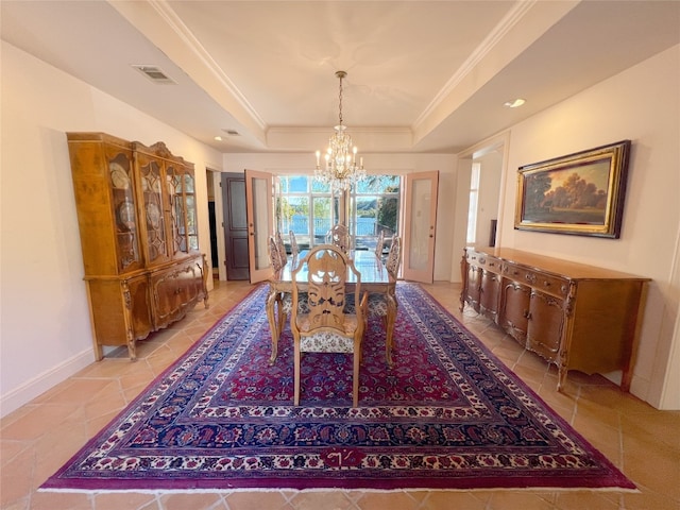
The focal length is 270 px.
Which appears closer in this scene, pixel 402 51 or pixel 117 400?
pixel 117 400

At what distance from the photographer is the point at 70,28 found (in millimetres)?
1650

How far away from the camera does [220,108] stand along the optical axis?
9.75ft

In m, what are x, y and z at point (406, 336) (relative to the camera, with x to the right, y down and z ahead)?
(0.73, 0.90, 3.02)

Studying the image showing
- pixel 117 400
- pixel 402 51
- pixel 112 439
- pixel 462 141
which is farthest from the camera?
pixel 462 141

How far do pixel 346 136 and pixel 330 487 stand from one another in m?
3.25

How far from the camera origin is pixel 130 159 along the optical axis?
8.32 feet

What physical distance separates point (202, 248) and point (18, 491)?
3476mm

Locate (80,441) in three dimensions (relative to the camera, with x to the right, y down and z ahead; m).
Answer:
(-1.55, 1.11, 1.63)

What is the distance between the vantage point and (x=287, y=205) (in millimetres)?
6227

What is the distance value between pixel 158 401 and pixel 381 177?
5.17 m

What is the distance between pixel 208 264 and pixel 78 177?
95.9 inches

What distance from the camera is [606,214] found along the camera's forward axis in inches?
89.2

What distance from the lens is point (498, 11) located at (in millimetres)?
1898

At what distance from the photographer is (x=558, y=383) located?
6.93 feet

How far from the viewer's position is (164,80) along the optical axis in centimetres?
232

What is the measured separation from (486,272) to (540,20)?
222 centimetres

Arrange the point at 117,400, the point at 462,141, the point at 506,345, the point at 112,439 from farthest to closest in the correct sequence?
the point at 462,141
the point at 506,345
the point at 117,400
the point at 112,439

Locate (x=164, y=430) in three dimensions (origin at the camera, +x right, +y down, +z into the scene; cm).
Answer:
(-109, 109, 170)

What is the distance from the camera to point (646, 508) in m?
1.27

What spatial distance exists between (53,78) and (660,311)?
4.83 m

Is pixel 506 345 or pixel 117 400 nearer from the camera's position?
pixel 117 400

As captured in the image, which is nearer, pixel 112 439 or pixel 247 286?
pixel 112 439
